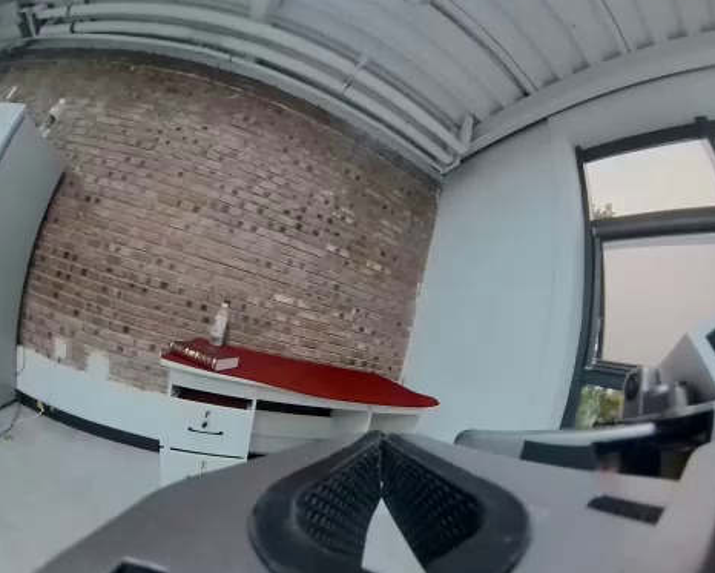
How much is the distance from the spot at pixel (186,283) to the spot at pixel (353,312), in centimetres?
106.3 cm
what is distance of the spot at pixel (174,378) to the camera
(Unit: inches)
26.2 in
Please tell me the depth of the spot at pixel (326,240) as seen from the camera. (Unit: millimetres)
1569 mm
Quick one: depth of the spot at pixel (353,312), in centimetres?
161.1 cm
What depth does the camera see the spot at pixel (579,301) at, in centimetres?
90.2 cm
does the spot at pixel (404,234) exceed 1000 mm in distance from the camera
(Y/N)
Y
